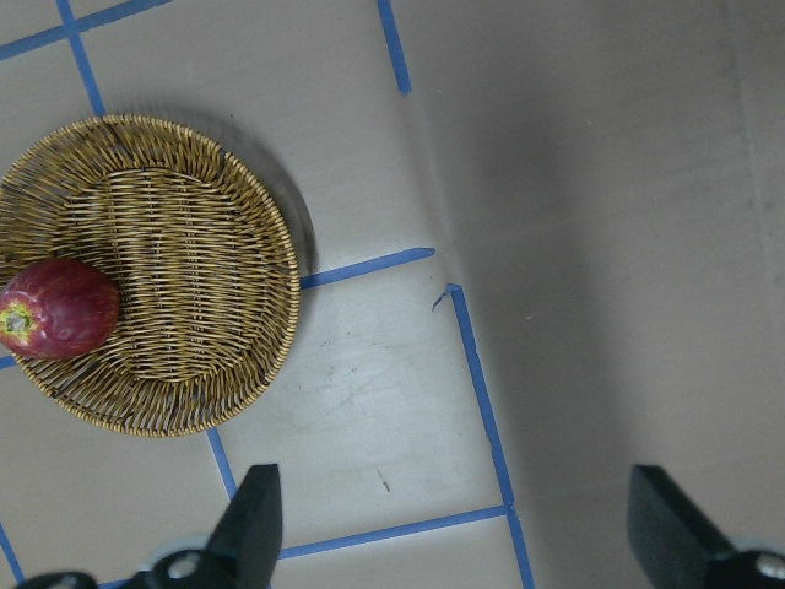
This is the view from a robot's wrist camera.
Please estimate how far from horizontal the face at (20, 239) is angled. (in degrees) 34°.
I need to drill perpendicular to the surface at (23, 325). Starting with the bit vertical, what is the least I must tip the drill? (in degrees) 16°.
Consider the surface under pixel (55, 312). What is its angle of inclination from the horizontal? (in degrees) 40°.
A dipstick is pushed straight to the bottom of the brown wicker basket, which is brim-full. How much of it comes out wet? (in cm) 3.2cm.
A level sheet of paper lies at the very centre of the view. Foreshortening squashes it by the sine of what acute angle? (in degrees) 77°.
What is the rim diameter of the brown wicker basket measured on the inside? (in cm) 23.9cm.
